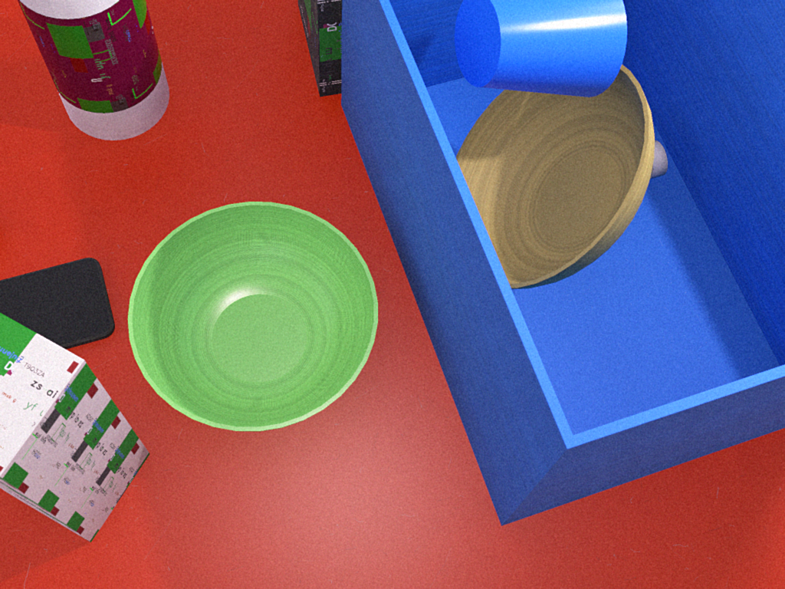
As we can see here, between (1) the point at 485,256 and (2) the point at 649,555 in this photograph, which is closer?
(1) the point at 485,256

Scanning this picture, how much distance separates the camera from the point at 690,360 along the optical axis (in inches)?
30.10

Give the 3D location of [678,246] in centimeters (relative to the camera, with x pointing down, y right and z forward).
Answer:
(-4.0, 23.6, 80.5)

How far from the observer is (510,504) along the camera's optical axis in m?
0.66

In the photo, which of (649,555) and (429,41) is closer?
(649,555)

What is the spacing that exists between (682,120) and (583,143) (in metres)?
0.14

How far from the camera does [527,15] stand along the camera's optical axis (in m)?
0.60

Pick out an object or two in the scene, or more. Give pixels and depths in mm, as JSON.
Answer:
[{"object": "bowl", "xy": [559, 176], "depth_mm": 723}]

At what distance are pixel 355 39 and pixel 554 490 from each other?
351mm

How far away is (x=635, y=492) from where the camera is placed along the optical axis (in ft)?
2.37

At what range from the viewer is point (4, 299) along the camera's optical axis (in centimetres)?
74.9

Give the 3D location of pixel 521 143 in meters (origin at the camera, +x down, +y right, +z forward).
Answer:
(-0.115, 0.098, 0.741)

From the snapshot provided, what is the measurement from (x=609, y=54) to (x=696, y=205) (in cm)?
24.1

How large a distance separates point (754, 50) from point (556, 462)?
0.34 m

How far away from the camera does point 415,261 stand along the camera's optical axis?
73.6 cm

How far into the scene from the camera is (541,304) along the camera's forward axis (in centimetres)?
77.7

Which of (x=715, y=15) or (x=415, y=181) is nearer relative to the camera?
(x=415, y=181)

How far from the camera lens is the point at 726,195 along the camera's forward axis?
772 mm
